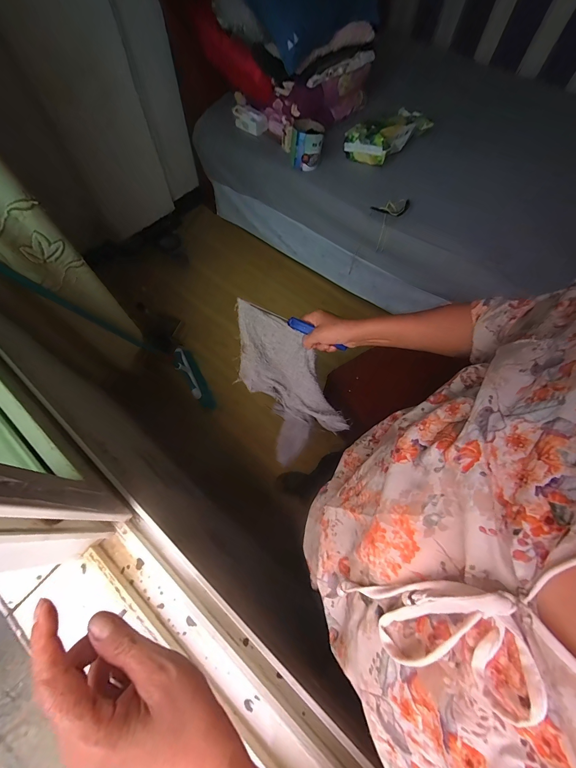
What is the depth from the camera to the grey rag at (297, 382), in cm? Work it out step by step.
Edges: (238, 298), (306, 443)
Physical span across the view ≈ 32.2 cm
Apparent span = √((306 - 238)² + (443 - 298)²) = 160 px
Focal length ≈ 300 px
Distance = focal length × physical span / apparent span = 300 × 32.2 / 160 = 60.4 cm
